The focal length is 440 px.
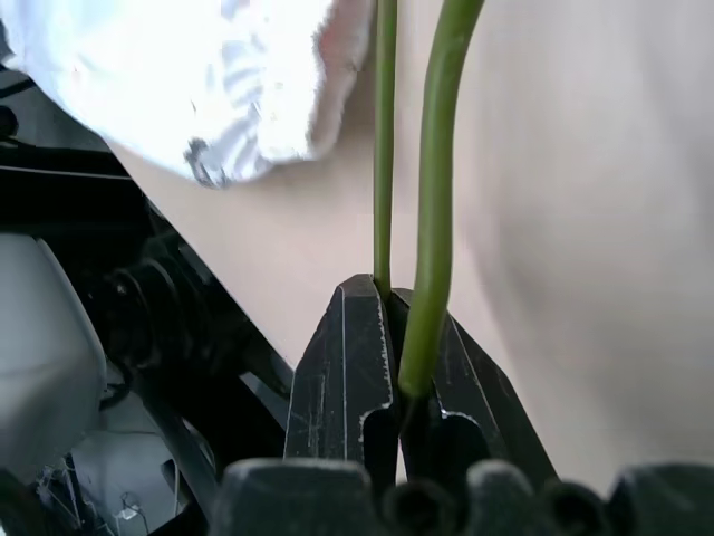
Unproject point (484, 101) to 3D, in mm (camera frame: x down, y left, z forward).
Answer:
(-43, -35, 116)

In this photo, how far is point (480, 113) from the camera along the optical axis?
117mm

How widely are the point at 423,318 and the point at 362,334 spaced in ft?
0.05

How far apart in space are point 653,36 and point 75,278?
0.38 m

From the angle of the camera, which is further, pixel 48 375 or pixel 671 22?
pixel 48 375

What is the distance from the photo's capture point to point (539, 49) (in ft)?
0.34

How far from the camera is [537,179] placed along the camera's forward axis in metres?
0.11

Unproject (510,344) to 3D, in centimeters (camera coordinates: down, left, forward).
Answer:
(2.2, -4.5, 12.5)

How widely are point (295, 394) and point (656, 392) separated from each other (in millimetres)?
92

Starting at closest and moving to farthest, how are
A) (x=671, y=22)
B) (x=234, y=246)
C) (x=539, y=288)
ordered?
(x=671, y=22) → (x=539, y=288) → (x=234, y=246)

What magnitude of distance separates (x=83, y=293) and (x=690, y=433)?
376mm

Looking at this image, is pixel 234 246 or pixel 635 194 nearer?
pixel 635 194

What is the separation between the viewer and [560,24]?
101mm

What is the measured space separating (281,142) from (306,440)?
95 mm

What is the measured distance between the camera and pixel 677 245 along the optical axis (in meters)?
0.10

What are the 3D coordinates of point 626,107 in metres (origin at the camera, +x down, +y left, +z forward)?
(-0.035, -0.060, 0.097)

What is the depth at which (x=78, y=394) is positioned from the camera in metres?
0.29

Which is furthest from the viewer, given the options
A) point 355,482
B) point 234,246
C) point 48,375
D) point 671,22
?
point 48,375

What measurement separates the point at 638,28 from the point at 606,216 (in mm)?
40

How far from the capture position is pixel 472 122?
11.9 centimetres

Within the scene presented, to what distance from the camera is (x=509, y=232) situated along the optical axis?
11.9cm

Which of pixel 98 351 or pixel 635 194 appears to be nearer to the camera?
pixel 635 194

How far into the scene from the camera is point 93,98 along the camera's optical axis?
9.66 inches
